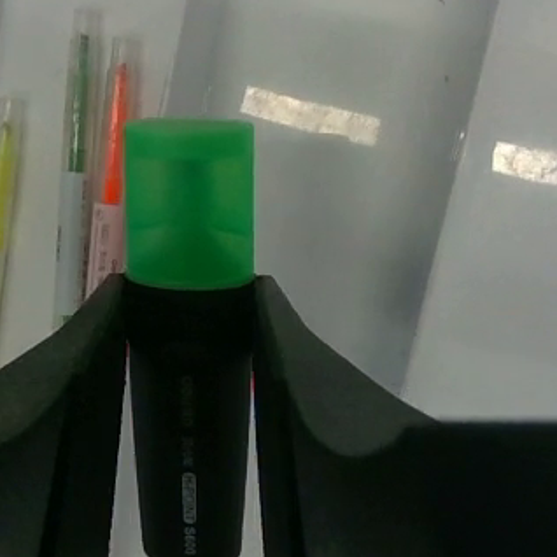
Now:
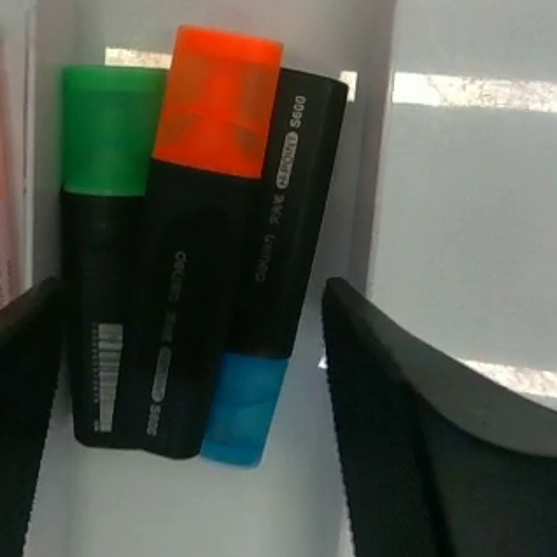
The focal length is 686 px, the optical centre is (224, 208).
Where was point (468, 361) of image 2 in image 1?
hidden
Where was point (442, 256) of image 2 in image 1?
[499, 326]
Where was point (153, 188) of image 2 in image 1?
moved
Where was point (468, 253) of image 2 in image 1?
[525, 327]
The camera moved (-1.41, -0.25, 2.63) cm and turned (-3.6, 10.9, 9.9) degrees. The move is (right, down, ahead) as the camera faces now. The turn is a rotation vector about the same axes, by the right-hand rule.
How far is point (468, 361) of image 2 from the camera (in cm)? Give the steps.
In image 1: hidden, so can't triangulate
Depth by eye ≈ 18.7 cm
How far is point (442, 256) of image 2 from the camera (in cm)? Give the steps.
In image 1: (499, 326)
Lens distortion: small
Without the rotation = (499, 326) rotated by (3.6, -10.9, -9.9) degrees = (367, 242)
Shift in x = 367 − 442 = -75 px
Pixels from centre = 367 − 224 = 143 px
Depth = (focal length × move right − pixels from centre × move ahead) / shift = (686 × (-1.41) − 143 × 2.63) / (-75) = (-967.26 − 376.09) / (-75) = -1343.35 / (-75) = 17.9 cm
